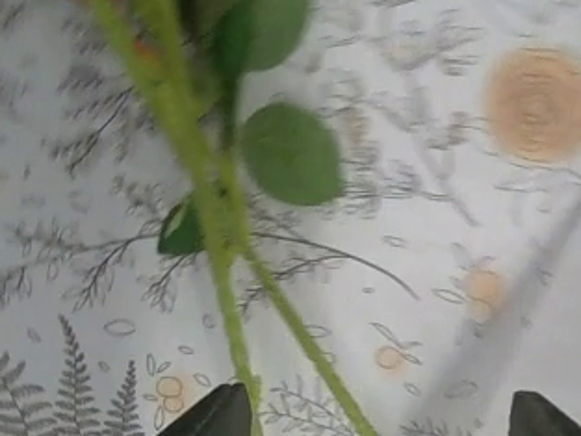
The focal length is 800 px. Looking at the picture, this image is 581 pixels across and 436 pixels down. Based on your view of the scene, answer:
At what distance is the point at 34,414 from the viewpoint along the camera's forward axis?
288 mm

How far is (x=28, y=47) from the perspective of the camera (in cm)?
27.8

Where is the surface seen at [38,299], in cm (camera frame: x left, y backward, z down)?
(8.5, -28.4, 2.9)

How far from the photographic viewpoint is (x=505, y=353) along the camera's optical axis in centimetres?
27.9

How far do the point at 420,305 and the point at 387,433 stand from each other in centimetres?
4.9

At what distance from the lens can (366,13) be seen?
0.273 meters

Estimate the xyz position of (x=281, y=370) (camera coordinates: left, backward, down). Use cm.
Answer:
(0.3, -28.3, 5.4)

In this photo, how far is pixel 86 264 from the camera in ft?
0.928

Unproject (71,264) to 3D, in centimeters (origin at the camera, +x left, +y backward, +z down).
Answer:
(7.3, -28.3, 1.7)

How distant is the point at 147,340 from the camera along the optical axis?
0.284 meters

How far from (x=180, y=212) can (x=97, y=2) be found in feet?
0.233

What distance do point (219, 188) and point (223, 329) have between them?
0.049 meters

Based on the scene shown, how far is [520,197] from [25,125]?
16.9 centimetres

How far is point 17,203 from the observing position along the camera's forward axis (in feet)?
0.925

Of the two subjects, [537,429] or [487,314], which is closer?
[537,429]

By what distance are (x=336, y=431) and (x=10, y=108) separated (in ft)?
0.510

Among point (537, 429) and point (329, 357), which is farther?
point (329, 357)

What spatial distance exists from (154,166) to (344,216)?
0.066m

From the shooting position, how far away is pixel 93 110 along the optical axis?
0.279 metres

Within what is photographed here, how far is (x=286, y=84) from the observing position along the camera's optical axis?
0.904ft

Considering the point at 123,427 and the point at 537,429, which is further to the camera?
the point at 123,427
